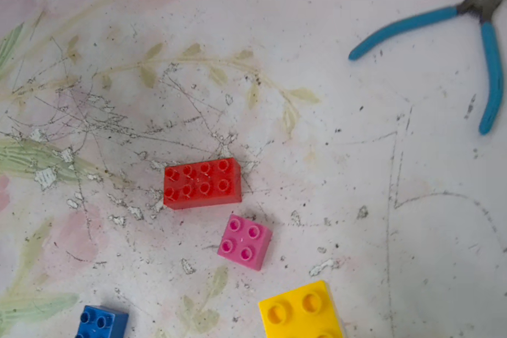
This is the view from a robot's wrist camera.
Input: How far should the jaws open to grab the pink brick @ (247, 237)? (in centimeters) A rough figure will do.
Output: 3 centimeters.
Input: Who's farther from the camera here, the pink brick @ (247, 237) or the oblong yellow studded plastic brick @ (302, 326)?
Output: The pink brick.
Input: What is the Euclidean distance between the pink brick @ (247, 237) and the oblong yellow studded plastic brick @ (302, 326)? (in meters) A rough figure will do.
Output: 0.12 meters.
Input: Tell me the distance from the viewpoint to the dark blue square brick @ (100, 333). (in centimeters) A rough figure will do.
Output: 29 centimeters.
